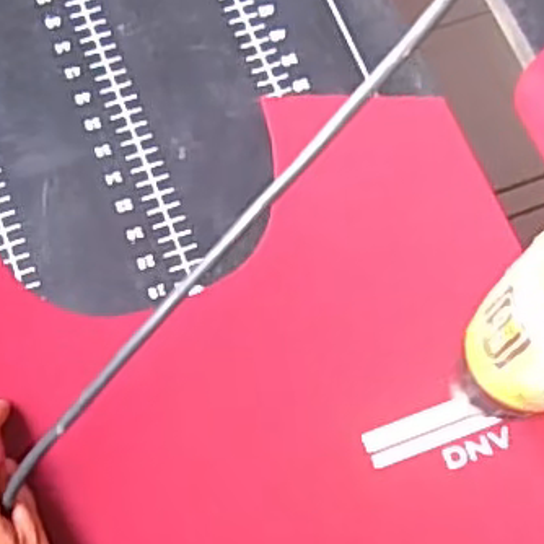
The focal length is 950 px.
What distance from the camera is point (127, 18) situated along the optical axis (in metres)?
0.636

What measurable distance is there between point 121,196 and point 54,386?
0.128 metres

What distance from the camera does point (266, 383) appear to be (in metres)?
0.585

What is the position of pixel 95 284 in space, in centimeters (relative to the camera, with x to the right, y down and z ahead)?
(-10.9, 0.8, 57.8)

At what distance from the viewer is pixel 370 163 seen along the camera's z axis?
599 mm

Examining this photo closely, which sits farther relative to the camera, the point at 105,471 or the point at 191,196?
the point at 191,196

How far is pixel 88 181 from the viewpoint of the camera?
1.957ft

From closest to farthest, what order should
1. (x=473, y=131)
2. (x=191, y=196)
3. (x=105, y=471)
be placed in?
1. (x=105, y=471)
2. (x=191, y=196)
3. (x=473, y=131)

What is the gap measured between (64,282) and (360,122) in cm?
21.2

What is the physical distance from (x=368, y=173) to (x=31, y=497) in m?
0.280

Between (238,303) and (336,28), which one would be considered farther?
(336,28)

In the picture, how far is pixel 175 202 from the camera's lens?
60.2cm

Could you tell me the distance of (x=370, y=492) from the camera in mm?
578

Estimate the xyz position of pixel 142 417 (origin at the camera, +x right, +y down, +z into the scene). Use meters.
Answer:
(-0.077, 0.087, 0.561)

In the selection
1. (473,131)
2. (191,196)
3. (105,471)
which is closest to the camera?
(105,471)

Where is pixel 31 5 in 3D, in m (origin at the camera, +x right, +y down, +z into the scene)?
(-0.163, -0.181, 0.627)

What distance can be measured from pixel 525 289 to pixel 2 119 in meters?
0.355

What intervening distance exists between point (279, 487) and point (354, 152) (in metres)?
0.210

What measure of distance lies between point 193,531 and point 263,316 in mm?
135

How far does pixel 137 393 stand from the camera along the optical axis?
56.3cm

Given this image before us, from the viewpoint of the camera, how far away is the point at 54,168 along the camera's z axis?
23.48 inches

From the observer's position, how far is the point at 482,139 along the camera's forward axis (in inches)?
33.15

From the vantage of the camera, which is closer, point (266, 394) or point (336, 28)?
point (266, 394)
